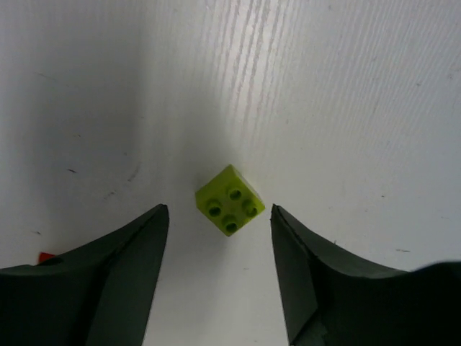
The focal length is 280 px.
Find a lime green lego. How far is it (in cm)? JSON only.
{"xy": [227, 201], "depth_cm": 17.2}
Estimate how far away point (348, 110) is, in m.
0.182
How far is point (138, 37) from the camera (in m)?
0.146
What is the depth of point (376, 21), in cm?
16.2
